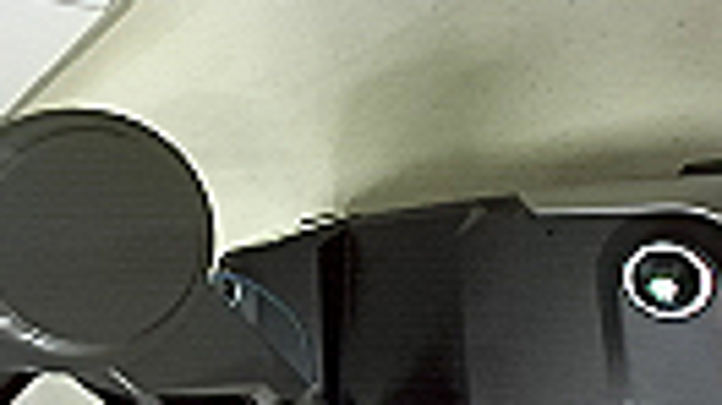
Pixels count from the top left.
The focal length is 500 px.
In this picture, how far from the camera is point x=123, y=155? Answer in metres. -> 0.259 m
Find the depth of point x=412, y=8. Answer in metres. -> 0.799 m
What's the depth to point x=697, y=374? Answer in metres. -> 0.327 m
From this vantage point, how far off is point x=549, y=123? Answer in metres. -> 0.667 m
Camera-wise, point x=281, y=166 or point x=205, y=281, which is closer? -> point x=205, y=281
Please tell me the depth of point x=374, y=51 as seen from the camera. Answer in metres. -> 0.855 m
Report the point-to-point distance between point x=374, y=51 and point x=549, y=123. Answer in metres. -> 0.338 m
